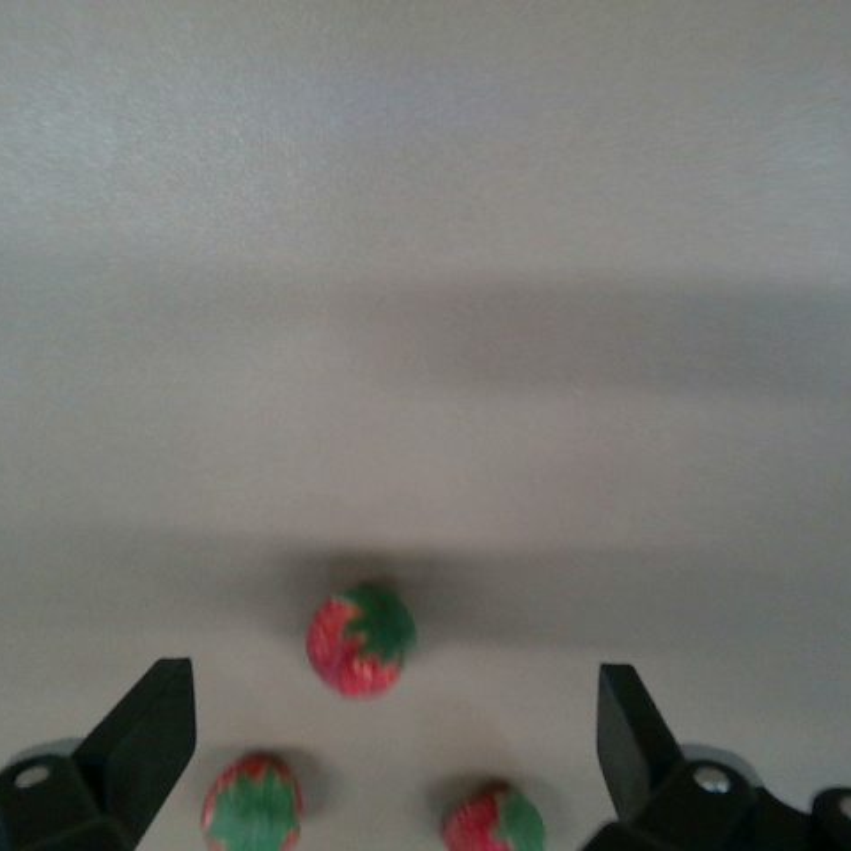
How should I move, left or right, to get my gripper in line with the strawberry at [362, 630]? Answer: left
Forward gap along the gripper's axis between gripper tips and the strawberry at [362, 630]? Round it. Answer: about 3cm
